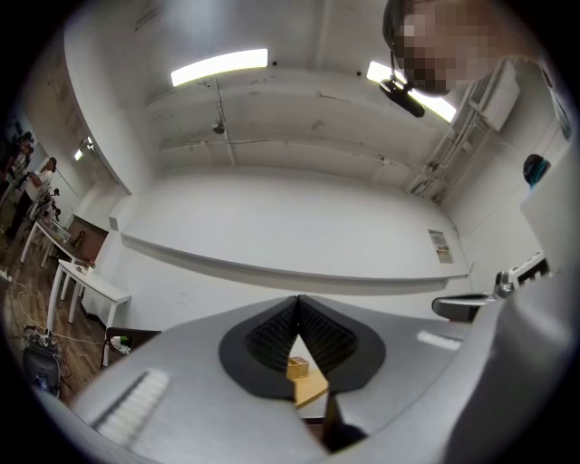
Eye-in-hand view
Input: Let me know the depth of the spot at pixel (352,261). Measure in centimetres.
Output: It's 125.5 centimetres away.
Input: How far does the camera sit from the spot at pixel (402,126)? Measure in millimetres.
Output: Around 1315 millimetres.
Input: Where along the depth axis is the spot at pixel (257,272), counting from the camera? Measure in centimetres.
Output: Estimated at 131.0 centimetres.
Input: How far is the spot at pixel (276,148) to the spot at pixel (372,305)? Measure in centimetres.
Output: Around 228.6 centimetres, point to point.
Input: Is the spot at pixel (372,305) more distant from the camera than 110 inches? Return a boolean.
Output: False
